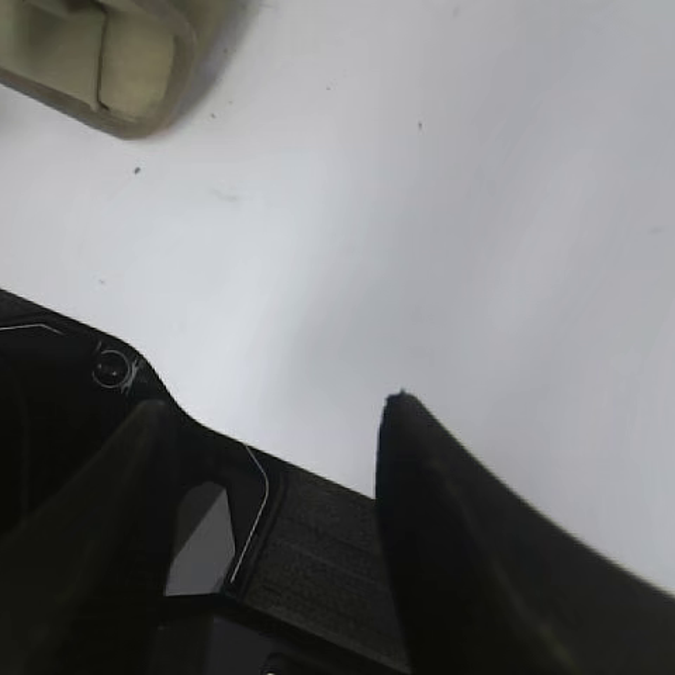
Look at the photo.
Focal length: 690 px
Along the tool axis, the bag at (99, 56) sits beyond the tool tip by 24 centimeters.
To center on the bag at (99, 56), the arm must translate left.
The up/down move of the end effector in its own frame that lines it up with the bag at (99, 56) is 5 centimeters up.
